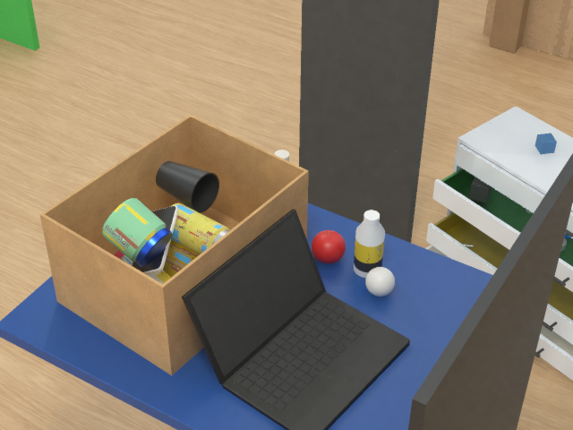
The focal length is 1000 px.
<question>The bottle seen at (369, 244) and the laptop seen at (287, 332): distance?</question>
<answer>roughly 0.24 meters</answer>
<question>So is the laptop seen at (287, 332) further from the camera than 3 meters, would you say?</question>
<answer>no</answer>
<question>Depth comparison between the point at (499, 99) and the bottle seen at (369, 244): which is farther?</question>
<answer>I'd go with the point at (499, 99).</answer>
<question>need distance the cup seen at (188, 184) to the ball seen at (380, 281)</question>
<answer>Close to 0.41 meters.</answer>
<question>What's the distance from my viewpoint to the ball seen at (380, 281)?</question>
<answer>I'd estimate 1.91 meters.</answer>
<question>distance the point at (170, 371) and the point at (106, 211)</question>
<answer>That's roughly 0.35 meters.</answer>
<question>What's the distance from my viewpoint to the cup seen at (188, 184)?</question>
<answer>1.89 meters.</answer>
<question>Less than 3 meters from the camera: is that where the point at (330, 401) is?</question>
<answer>yes</answer>
